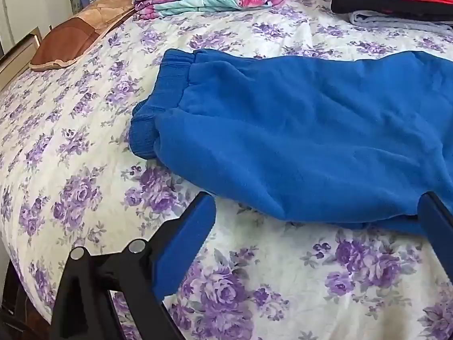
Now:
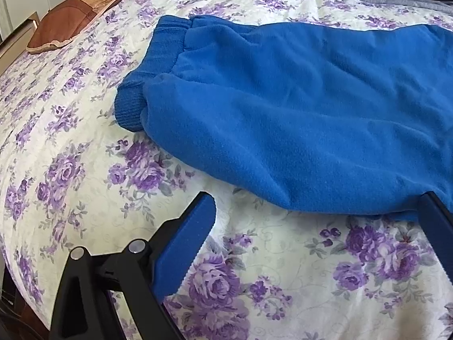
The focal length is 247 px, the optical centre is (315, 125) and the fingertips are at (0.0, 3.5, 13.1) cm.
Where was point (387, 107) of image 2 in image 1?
[374, 133]
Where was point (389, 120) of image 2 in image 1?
[373, 147]
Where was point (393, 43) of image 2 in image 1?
[381, 72]
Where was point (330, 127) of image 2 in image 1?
[322, 152]
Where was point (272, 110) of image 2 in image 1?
[269, 138]
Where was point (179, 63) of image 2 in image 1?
[185, 98]
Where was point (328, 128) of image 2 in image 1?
[319, 152]
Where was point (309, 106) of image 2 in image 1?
[303, 134]
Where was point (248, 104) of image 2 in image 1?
[248, 133]
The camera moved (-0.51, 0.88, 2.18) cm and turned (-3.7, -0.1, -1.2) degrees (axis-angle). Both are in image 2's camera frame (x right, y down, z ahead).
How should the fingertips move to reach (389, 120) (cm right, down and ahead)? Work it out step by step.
Same point in image 1: (373, 147)
Lens distortion: small
Without the rotation = (373, 147) rotated by (3.7, 0.1, 1.2) degrees = (373, 132)
Shift in x = 373 - 389 = -16 px
Pixels from centre = 373 - 315 = 58 px
Depth = (focal length * move right - pixels from centre * move ahead) / shift = (247 * (-0.51) - 58 * 2.18) / (-16) = (-125.97 - 126.44) / (-16) = -252.41 / (-16) = 15.8 cm
Right of the camera ~ 4.9 cm
Down from the camera ~ -0.3 cm
From the fingertips = (right, down, depth) - fingertips = (4.9, -0.3, 15.8) - (0.0, 3.5, 13.1) = (4.9, -3.8, 2.7) cm
Is that point where the fingertips would close? no
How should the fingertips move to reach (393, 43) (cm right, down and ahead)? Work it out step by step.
Same point in image 1: (381, 72)
Lens distortion: too large to triangulate
Depth by eye ~ 21.6 cm
Right of the camera ~ 7.4 cm
Down from the camera ~ -7.8 cm
From the fingertips = (right, down, depth) - fingertips = (7.4, -7.8, 21.6) - (0.0, 3.5, 13.1) = (7.4, -11.3, 8.5) cm
Is that point where the fingertips would close? no
